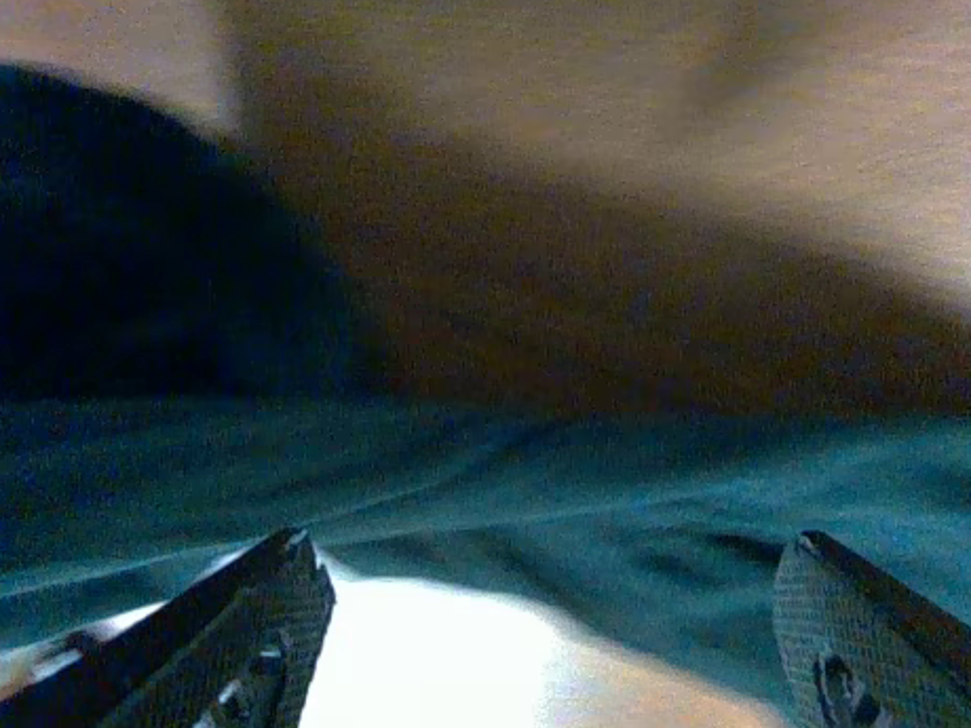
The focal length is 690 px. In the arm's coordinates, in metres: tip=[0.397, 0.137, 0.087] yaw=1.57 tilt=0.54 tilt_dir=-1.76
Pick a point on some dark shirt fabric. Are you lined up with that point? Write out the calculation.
Dark shirt fabric: at (79, 279)
Where the gripper would land: (746, 380)
Offset right in the picture ≈ -0.203 m
Offset up in the picture ≈ 0.013 m
Picture right, in the arm's axes = (cos(yaw), sin(yaw)) = (cos(1.57), sin(1.57)) = (0.001, 1.000)
Picture up, in the arm's axes = (-sin(yaw), cos(yaw)) = (-1.000, 0.001)
Move = offset right * picture right + offset up * picture up = -0.203 * (0.001, 1.000) + 0.013 * (-1.000, 0.001) = (-0.013, -0.203) m
New position = tip + move = (0.397, 0.137) + (-0.013, -0.203) = (0.384, -0.066) m
Distance to move = sqrt((-0.013)^2 + (-0.203)^2) = 0.203 m
Lined up (within 0.02 m)? 0.203 >= 0.02, so no
